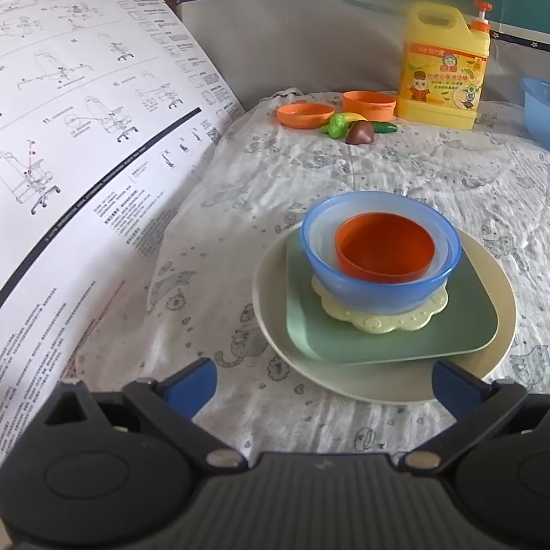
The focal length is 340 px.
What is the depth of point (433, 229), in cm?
22.4
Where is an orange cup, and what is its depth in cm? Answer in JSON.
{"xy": [378, 247], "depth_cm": 23.3}
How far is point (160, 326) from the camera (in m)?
0.220
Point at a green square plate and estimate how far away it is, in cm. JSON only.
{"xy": [467, 324], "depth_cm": 20.8}
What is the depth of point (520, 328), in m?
0.221
